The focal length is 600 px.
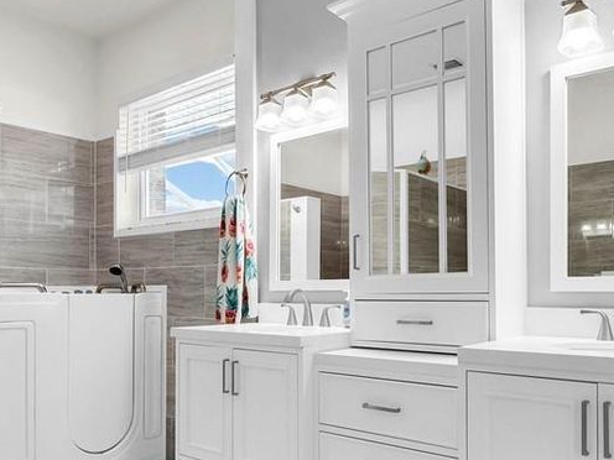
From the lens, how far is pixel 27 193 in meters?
3.97

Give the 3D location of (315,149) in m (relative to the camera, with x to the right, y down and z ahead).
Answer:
(0.04, -0.38, 2.98)

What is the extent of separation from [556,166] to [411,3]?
0.81 metres

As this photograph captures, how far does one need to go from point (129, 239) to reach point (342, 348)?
2198mm

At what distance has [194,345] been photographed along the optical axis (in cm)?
252

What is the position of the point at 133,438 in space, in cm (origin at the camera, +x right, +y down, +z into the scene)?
(-102, 122, 342)

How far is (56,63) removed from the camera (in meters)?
4.25

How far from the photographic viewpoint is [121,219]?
4.16 meters

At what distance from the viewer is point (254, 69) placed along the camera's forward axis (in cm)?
332

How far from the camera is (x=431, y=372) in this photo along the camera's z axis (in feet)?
6.02

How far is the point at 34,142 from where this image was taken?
4.05 m

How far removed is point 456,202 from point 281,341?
805mm

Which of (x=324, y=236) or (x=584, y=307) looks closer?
(x=584, y=307)

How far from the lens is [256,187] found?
10.6 ft

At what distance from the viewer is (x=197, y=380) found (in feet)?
8.17

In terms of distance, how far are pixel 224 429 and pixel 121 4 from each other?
283 cm

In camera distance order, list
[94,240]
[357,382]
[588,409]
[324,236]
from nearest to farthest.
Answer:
[588,409] < [357,382] < [324,236] < [94,240]

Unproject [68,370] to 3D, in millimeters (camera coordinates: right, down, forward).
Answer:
(-1272, 758, 3180)

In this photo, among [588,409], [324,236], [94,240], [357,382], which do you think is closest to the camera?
[588,409]

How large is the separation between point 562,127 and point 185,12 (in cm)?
255

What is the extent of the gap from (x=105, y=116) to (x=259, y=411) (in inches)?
113

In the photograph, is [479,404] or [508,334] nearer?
[479,404]

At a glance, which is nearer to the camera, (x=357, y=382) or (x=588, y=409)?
(x=588, y=409)
